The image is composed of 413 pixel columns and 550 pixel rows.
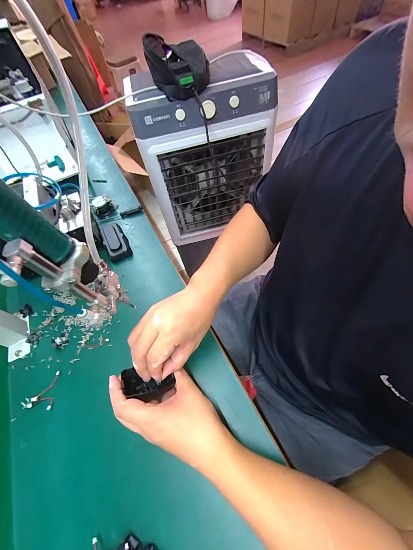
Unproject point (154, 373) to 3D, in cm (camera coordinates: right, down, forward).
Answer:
(-6.9, 13.0, 30.8)

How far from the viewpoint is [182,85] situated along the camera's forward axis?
0.585 meters

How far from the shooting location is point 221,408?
34.9 cm

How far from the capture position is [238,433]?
325mm

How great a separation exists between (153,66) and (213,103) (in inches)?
6.88

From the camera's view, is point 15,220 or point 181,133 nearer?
point 15,220

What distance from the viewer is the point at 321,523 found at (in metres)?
0.220

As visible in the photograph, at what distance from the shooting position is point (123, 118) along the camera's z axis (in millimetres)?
1982

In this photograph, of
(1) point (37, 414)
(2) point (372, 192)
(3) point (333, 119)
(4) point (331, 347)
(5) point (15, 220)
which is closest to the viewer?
(5) point (15, 220)

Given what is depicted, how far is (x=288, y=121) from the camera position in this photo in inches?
76.00

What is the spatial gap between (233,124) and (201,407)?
69.0 centimetres

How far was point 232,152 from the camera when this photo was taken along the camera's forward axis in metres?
0.731

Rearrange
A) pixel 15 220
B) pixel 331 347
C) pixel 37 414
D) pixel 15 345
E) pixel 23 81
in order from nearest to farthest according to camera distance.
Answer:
pixel 15 220 < pixel 331 347 < pixel 37 414 < pixel 15 345 < pixel 23 81

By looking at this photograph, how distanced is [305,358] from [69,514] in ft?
1.278

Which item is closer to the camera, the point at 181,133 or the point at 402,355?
the point at 402,355

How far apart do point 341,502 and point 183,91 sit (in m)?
0.806

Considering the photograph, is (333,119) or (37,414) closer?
(333,119)

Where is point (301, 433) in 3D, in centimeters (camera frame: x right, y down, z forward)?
(18.0, 29.9, 43.8)

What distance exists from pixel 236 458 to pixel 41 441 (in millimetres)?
298

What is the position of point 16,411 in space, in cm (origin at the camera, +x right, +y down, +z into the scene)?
(-30.2, 21.8, 37.0)

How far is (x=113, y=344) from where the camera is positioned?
1.387ft

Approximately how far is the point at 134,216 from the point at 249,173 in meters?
0.445

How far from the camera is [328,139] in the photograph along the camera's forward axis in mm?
246
